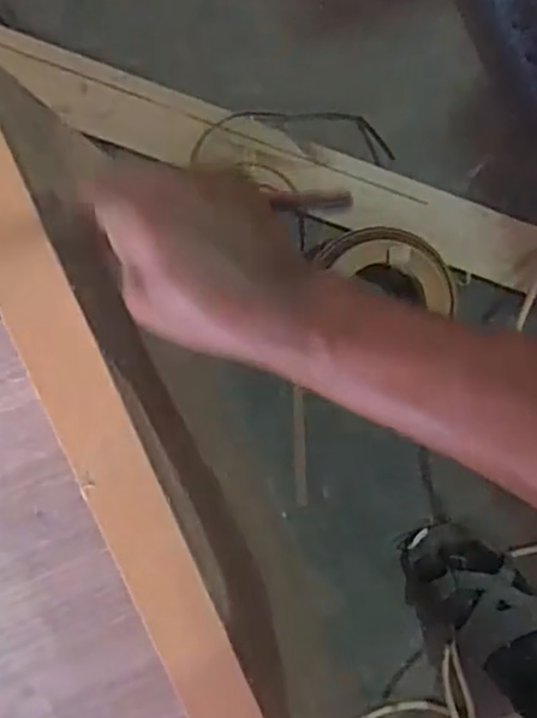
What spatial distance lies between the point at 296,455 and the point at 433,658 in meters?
0.323

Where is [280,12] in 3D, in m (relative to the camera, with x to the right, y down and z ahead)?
(0.016, -0.426, 0.928)

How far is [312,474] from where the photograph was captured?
95.7cm

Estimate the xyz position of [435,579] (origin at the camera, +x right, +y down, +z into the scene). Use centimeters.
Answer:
(21.6, 28.5, 93.7)

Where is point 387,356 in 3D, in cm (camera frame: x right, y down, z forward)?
(5.2, -0.1, 32.2)

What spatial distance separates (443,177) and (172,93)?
0.349 m

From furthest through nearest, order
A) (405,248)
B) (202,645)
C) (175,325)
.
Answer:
(405,248), (202,645), (175,325)

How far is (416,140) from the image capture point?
0.917 metres

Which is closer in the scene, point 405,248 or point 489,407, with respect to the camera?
point 489,407

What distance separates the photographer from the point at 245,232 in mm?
350

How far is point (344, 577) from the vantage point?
96.6 centimetres

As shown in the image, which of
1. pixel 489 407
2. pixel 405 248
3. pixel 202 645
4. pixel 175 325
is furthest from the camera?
pixel 405 248

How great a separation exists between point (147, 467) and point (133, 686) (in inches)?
6.93

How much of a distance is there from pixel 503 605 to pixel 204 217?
75.3cm

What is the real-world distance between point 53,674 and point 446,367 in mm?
327

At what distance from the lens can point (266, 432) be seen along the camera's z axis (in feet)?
3.068

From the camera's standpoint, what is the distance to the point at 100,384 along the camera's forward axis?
0.380 m

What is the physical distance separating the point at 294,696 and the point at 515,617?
302 millimetres

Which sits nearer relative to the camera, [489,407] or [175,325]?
[489,407]

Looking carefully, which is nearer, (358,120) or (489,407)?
(489,407)

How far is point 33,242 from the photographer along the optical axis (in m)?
0.377

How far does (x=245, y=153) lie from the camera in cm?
91.2

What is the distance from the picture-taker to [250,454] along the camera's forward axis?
93.4 cm
